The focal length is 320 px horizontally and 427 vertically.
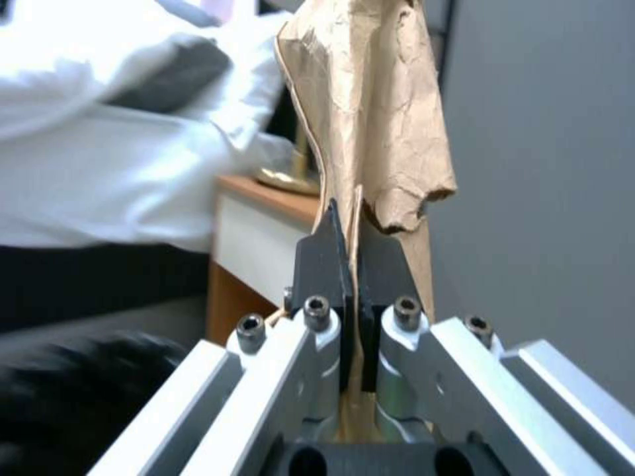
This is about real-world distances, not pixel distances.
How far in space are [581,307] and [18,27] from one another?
0.998 metres

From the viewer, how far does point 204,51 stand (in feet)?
2.573

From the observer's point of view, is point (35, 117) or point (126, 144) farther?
point (126, 144)

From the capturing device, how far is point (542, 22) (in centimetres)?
55.9

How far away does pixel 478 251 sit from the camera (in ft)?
2.136

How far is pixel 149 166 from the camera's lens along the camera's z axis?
0.675m

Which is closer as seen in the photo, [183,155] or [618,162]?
[618,162]

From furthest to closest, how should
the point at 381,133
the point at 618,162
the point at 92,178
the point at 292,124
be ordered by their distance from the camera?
the point at 292,124 > the point at 92,178 > the point at 618,162 > the point at 381,133

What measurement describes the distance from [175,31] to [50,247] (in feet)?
1.354

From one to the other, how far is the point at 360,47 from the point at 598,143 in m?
0.580

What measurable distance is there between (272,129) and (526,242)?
0.663m

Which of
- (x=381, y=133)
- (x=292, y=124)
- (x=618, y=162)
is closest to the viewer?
(x=381, y=133)

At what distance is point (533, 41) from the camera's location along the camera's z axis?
57.0 cm

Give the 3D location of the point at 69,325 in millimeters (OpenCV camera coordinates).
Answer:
(-492, 131, 636)

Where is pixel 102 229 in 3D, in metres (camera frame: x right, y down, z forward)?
(-0.418, -0.013, 0.625)

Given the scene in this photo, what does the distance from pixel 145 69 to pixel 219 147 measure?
191mm

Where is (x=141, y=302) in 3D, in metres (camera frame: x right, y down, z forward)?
(-0.408, 0.112, 0.744)

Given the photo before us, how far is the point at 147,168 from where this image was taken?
2.209 ft

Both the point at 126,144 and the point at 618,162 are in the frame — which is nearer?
the point at 618,162

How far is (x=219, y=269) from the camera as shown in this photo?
0.789 metres

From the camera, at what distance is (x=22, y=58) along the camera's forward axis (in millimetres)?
503

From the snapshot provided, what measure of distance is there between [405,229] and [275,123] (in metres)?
0.859

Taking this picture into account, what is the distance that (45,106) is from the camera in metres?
0.531
